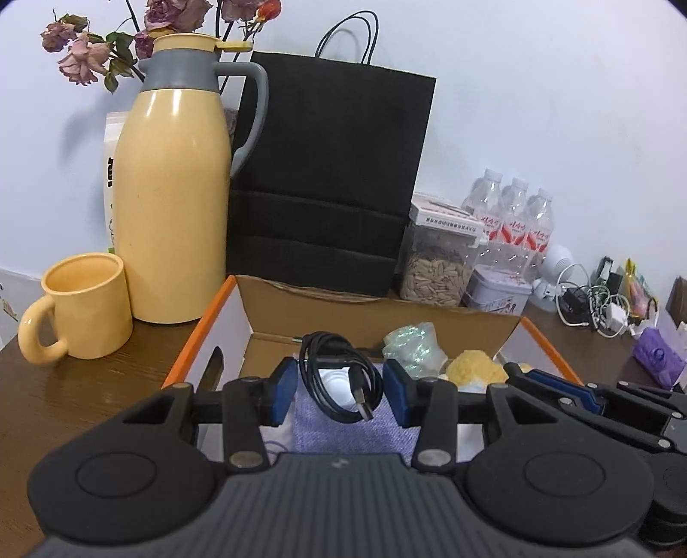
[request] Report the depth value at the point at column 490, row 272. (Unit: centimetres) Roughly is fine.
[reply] 49 centimetres
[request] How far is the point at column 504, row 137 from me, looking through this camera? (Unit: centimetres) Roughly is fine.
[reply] 48 centimetres
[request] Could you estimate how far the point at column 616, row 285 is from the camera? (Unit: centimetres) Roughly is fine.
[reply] 56 centimetres
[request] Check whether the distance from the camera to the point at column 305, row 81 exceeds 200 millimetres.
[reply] yes
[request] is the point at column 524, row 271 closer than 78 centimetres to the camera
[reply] yes
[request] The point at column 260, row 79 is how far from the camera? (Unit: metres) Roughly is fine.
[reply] 0.27 metres
